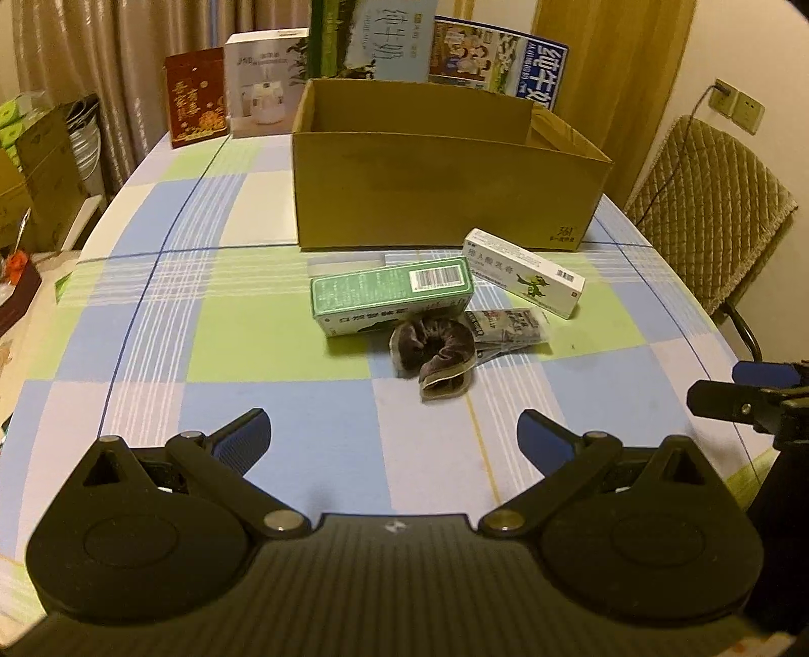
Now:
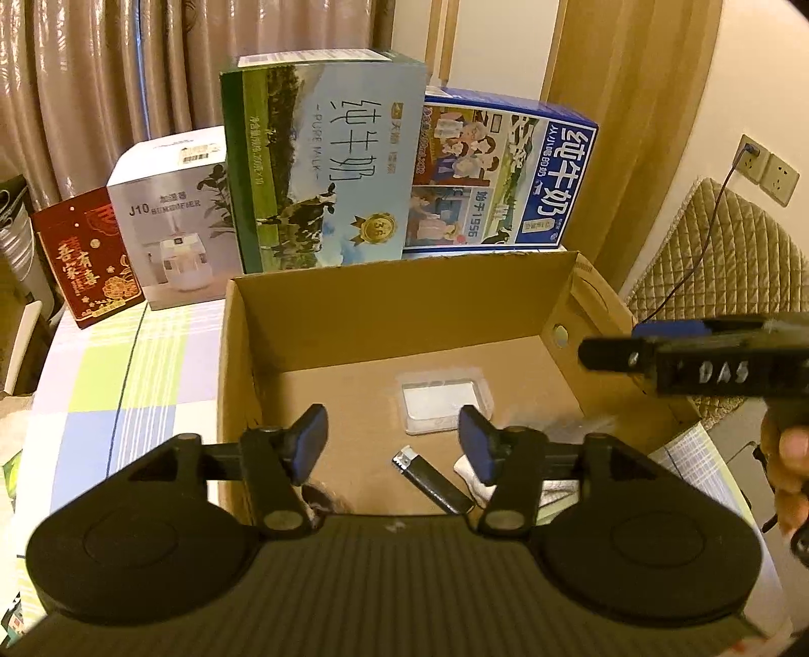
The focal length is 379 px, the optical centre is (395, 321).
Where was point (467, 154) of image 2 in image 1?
[467, 56]
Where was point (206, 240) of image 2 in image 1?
[285, 87]
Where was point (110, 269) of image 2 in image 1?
[209, 105]
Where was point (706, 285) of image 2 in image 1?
[686, 200]
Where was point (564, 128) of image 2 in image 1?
[540, 45]
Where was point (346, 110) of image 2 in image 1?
[385, 15]
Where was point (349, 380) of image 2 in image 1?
hidden
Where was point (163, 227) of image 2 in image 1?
[258, 74]
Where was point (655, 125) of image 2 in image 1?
[636, 67]
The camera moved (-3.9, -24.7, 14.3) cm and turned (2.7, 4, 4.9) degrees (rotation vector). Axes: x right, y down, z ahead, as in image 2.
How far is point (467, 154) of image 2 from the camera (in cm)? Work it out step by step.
Same point in image 1: (467, 56)
Lens distortion: too large to triangulate
Depth by eye ≈ 43.3 cm
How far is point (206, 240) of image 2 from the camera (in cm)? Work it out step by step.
Same point in image 1: (285, 87)
Lens distortion: too large to triangulate
Depth by eye ≈ 36.6 cm
